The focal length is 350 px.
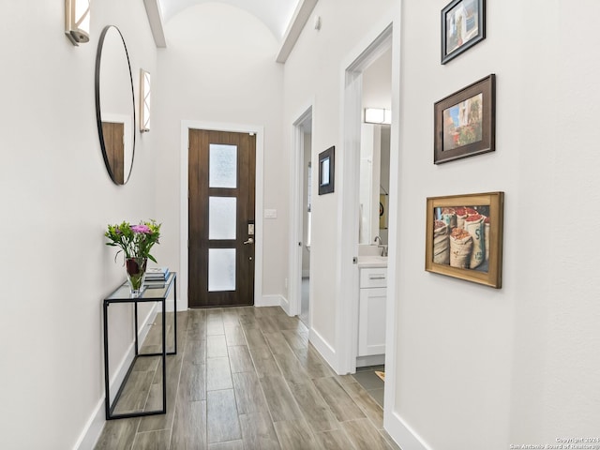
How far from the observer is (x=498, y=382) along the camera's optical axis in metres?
1.23

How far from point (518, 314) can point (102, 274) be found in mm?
2042

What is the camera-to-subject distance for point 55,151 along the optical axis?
1.38 meters

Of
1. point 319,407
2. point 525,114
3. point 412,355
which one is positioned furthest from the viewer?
point 319,407

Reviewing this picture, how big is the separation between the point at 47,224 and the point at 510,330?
169 cm

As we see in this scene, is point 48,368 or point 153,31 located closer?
point 48,368

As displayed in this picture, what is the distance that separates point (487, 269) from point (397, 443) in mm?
1134

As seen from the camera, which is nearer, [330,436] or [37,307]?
[37,307]

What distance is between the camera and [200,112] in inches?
171

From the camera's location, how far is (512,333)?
46.3 inches

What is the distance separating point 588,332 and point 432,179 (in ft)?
2.77

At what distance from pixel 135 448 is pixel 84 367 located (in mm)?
486

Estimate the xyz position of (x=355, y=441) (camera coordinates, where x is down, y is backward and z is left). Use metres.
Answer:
(1.14, -1.86, -0.29)

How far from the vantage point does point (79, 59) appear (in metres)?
1.64

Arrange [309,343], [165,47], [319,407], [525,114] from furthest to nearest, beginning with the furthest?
[165,47], [309,343], [319,407], [525,114]

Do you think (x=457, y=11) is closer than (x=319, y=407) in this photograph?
Yes

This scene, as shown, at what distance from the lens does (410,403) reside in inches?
69.0

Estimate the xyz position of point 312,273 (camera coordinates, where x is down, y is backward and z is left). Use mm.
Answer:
(447, -3271, -117)

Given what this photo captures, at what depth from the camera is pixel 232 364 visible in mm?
2777

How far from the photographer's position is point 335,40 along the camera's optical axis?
2.80 m

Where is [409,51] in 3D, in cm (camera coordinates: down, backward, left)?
(-88, -178, -55)

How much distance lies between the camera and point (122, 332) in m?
2.50

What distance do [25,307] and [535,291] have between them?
163 cm
